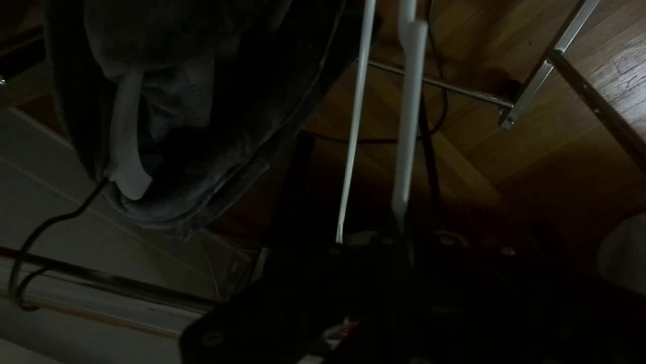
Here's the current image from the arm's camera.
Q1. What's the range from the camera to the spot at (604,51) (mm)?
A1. 876 millimetres

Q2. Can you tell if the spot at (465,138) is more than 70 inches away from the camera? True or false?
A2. False

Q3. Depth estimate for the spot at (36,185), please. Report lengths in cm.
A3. 104.7 centimetres

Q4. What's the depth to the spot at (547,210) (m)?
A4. 1.160 metres

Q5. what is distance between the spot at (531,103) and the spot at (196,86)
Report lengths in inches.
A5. 36.7 inches

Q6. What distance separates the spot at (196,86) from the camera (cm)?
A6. 29.6 centimetres

